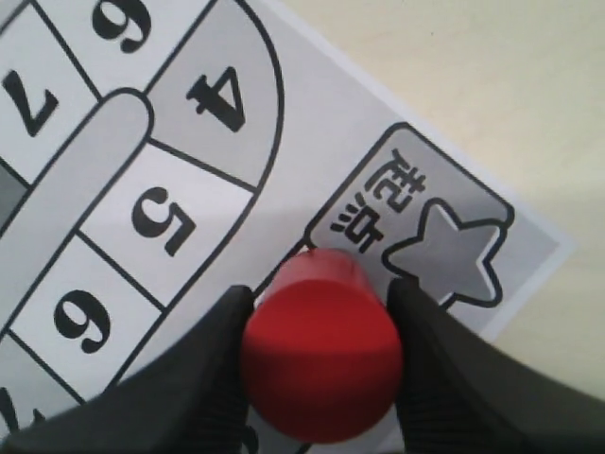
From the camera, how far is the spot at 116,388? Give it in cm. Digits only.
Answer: 7.1
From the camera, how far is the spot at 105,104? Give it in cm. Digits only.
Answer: 17.1
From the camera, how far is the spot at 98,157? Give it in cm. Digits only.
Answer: 17.2
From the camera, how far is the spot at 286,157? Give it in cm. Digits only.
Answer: 16.1
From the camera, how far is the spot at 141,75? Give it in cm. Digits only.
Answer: 16.9
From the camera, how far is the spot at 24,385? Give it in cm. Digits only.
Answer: 17.7
